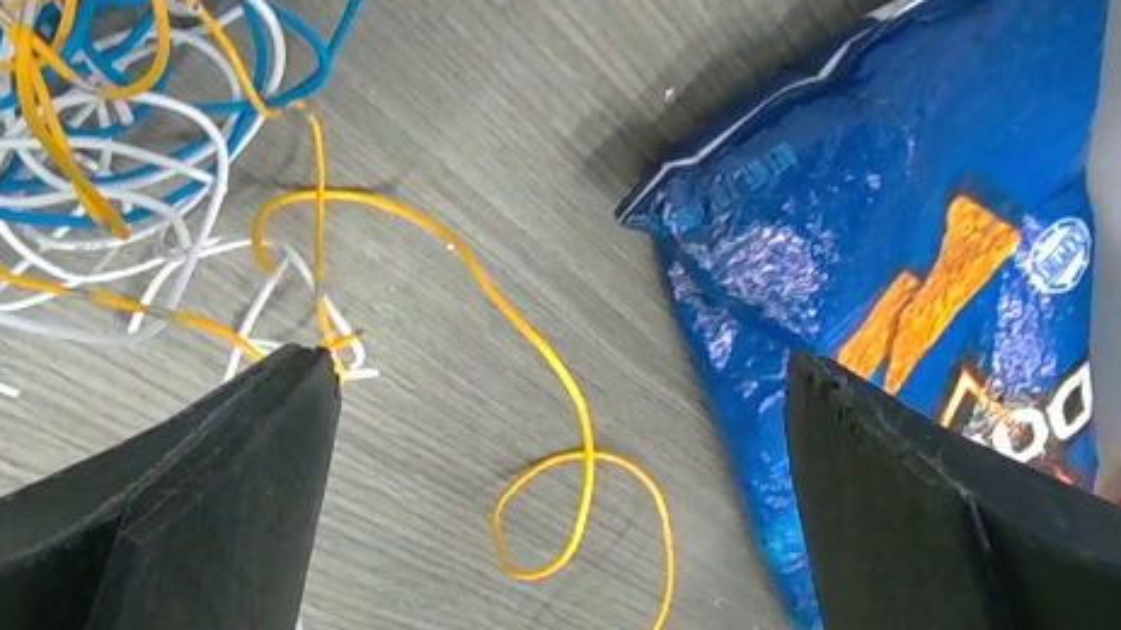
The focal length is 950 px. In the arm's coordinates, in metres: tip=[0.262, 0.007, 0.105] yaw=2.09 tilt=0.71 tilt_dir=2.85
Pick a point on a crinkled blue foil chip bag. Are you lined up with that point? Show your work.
Crinkled blue foil chip bag: pixel (884, 216)
Spot straight below the gripper: (348, 192)
Gap right in the image ≈ 0.138 m
Gap up in the image ≈ -0.021 m
Image right, in the arm's axes = (cos(yaw), sin(yaw)) = (cos(2.09), sin(2.09)) = (-0.496, 0.868)
Image up, in the arm's axes = (-sin(yaw), cos(yaw)) = (-0.868, -0.496)
Move = gap right · image right + gap up · image up = 0.138 · (-0.496, 0.868) + (-0.021) · (-0.868, -0.496) = (-0.050, 0.130) m
New position = tip + move = (0.262, 0.007) + (-0.050, 0.130) = (0.212, 0.137) m
Distance to move = √((-0.050)² + 0.130²) = 0.139 m
Lined up (within 0.02 m)? 0.139 ≥ 0.02, so no
